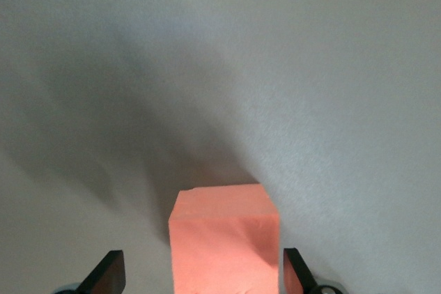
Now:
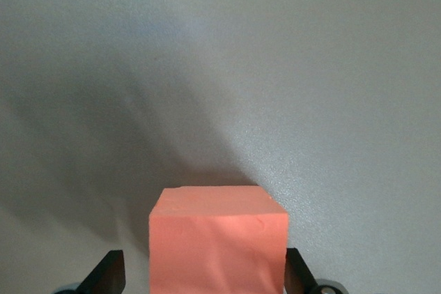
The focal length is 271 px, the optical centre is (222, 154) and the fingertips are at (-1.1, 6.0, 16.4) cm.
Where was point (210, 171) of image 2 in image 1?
[218, 169]
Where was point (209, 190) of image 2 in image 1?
[217, 190]
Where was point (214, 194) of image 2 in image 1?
[221, 193]
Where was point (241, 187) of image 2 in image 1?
[244, 187]
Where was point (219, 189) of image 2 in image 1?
[225, 190]
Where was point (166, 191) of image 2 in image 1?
[181, 194]
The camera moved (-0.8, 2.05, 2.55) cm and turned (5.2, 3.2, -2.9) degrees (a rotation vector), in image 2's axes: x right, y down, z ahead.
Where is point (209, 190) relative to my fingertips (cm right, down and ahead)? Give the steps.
Same point in image 1: (217, 190)
Lens distortion: small
Without the rotation = (217, 190) rotated by (-5.2, -3.2, 2.9) degrees = (199, 215)
Shift in y = 215 - 190 = 25 px
Pixels from centre = 215 - 154 = 61 px
Depth = (focal length × move down - pixels from centre × move ahead) / shift = (271 × 2.05 - 61 × 2.55) / 25 = (555.55 - 155.55) / 25 = 400 / 25 = 16.0 cm
Right of the camera = (x - centre x) × depth / focal length = (209 - 222) × 16.0 / 271 = -0.8 cm
Down from the camera = (y - centre y) × depth / focal length = (190 - 154) × 16.0 / 271 = 2.1 cm
From the fingertips = (right, down, depth) - fingertips = (-0.8, 2.1, 16.0) - (-1.1, 6.0, 16.4) = (0.3, -3.9, -0.4) cm
Between the fingers? no
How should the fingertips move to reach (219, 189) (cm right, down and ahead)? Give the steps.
Same point in image 1: (225, 190)
Lens distortion: small
Without the rotation = (225, 190) rotated by (-5.2, -3.2, 2.9) degrees = (207, 215)
Shift in y = 215 - 189 = 26 px
Pixels from centre = 215 - 154 = 61 px
Depth = (focal length × move down - pixels from centre × move ahead) / shift = (271 × 2.05 - 61 × 2.55) / 26 = (555.55 - 155.55) / 26 = 400 / 26 = 15.4 cm
Right of the camera = (x - centre x) × depth / focal length = (219 - 222) × 15.4 / 271 = -0.2 cm
Down from the camera = (y - centre y) × depth / focal length = (189 - 154) × 15.4 / 271 = 2.0 cm
From the fingertips = (right, down, depth) - fingertips = (-0.2, 2.0, 15.4) - (-1.1, 6.0, 16.4) = (0.9, -4.0, -1.0) cm
Between the fingers? no
